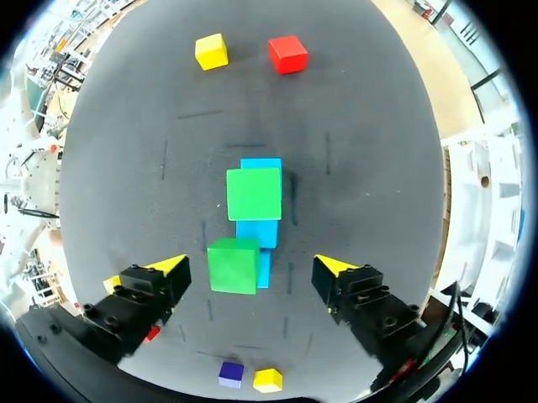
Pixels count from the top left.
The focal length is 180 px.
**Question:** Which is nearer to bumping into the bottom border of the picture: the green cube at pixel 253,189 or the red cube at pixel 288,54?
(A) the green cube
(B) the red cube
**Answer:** (A) the green cube

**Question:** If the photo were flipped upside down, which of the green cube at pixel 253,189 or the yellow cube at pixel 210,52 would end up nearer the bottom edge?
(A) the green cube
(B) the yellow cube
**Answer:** (B) the yellow cube

